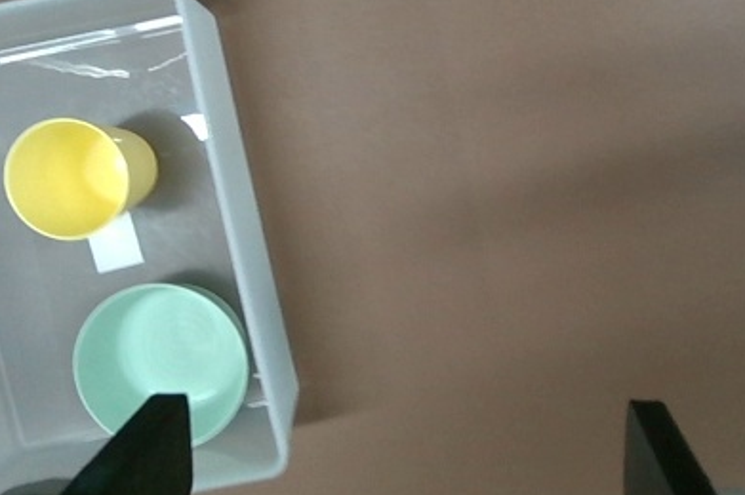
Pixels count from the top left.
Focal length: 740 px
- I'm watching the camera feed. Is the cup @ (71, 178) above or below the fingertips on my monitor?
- Above.
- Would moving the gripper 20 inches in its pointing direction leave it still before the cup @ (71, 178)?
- No.
